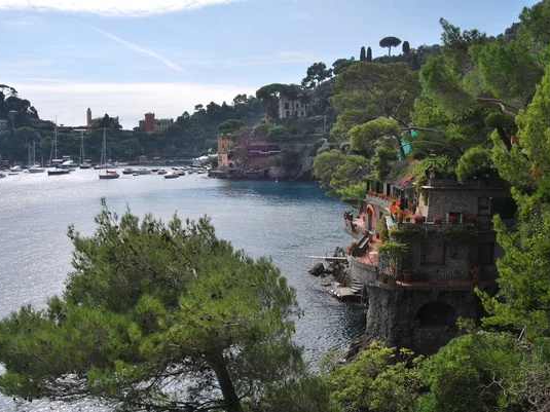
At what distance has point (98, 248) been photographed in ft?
55.7

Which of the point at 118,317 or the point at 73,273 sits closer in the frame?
the point at 118,317

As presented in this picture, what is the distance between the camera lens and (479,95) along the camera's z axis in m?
27.8

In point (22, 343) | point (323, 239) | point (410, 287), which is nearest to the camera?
point (22, 343)

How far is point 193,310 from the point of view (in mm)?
13779

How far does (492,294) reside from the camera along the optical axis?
27.4 meters

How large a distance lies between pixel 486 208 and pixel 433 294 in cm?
504

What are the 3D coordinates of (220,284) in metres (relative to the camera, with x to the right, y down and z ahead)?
(-1.48, 2.12, 15.02)

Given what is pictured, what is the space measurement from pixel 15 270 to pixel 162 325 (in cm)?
3642

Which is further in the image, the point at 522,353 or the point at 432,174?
the point at 432,174

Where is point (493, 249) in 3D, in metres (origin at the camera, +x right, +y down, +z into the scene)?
(11.03, 2.18, 27.89)

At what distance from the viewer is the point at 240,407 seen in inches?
601

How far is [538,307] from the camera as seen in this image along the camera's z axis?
623 inches

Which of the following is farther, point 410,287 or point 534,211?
point 410,287

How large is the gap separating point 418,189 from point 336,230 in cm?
3271

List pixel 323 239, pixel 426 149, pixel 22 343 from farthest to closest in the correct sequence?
1. pixel 323 239
2. pixel 426 149
3. pixel 22 343

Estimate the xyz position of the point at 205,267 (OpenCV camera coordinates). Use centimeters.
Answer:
(-211, 186, 1676)

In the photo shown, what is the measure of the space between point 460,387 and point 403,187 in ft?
58.7

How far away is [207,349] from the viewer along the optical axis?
46.0ft

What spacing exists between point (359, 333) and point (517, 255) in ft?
55.4

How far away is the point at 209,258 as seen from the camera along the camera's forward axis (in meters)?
17.3

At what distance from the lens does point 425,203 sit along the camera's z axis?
28.6 m

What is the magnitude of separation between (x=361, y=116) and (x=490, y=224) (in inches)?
892
